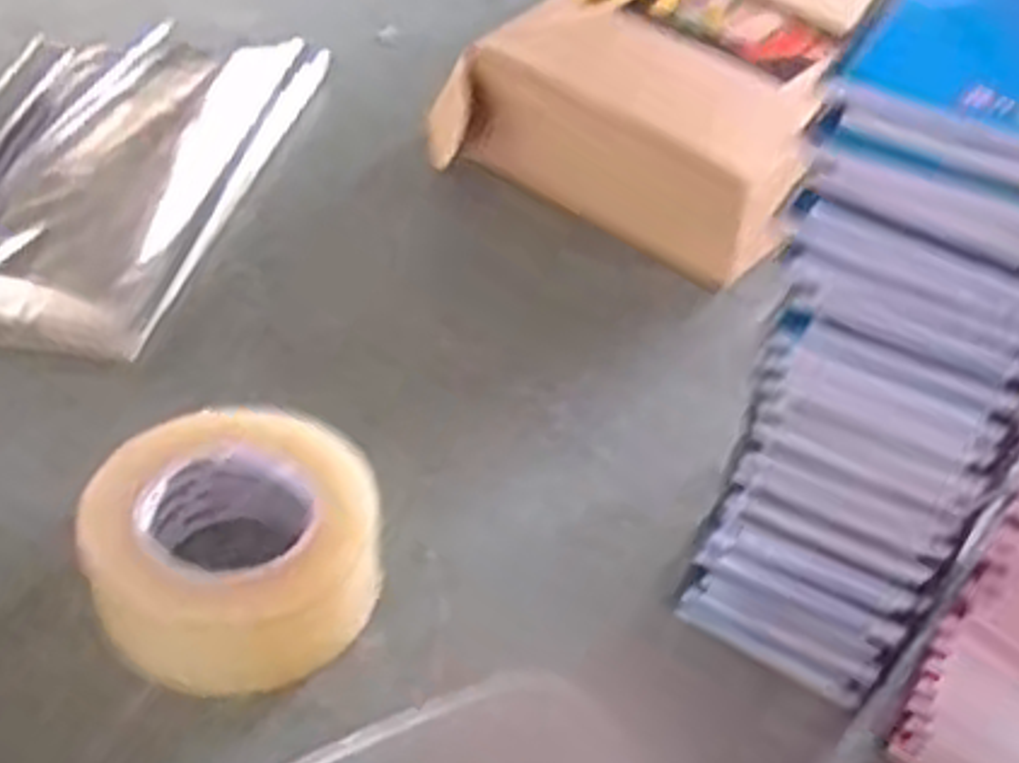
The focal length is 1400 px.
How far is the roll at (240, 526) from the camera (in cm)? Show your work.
Edge pixels: (76, 551), (381, 551)
Physical size ≈ 13.7 cm
Apparent size = 381 - 76 = 305 px
Distance from the camera = focal length × physical size / apparent size = 1400 × 13.7 / 305 = 62.9 cm
